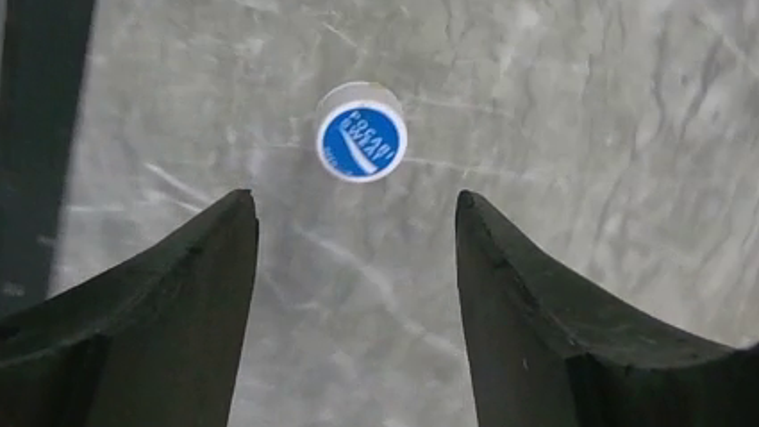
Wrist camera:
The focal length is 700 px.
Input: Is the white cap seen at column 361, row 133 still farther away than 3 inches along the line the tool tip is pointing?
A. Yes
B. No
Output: B. No
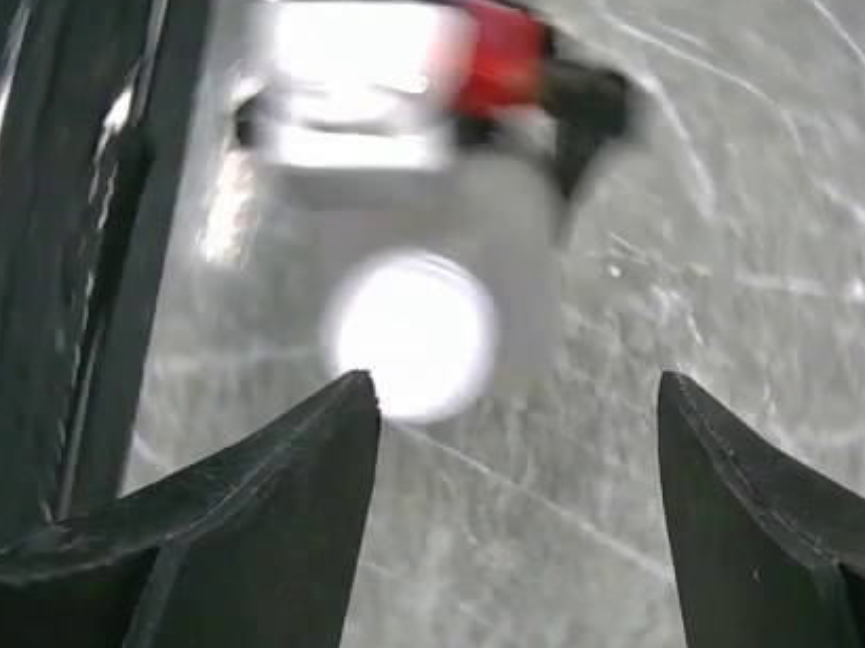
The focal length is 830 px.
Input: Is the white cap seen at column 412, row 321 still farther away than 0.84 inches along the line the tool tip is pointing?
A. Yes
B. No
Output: A. Yes
